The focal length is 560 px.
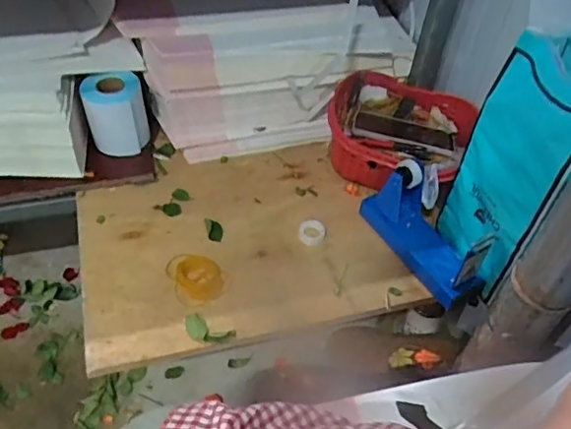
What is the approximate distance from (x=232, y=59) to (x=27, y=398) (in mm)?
658

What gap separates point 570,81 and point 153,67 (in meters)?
0.589

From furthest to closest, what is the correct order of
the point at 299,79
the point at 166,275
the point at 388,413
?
the point at 299,79, the point at 166,275, the point at 388,413

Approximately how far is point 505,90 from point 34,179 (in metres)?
0.657

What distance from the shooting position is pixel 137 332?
0.693 meters

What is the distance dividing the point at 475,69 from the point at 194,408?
927 millimetres

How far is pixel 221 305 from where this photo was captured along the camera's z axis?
744mm

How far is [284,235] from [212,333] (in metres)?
0.188

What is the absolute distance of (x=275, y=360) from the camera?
1028mm

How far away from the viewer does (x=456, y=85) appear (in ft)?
3.826

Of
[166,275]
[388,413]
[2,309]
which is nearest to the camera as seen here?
[388,413]

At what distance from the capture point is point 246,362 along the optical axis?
1.027 meters

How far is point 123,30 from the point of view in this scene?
2.792ft

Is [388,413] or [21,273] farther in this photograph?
[21,273]

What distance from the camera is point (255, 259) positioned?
796mm

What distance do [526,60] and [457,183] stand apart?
0.706 feet

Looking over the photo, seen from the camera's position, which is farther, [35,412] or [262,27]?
[35,412]

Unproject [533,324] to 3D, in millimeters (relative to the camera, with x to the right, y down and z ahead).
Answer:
(303, 135, 683)

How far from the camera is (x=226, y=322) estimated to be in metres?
0.730

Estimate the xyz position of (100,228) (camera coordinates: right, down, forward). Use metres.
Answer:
(-0.264, 0.020, 0.798)

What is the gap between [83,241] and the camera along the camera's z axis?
0.785 meters

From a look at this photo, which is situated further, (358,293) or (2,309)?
(2,309)

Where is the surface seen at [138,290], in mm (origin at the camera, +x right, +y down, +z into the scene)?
(-196, 102, 742)
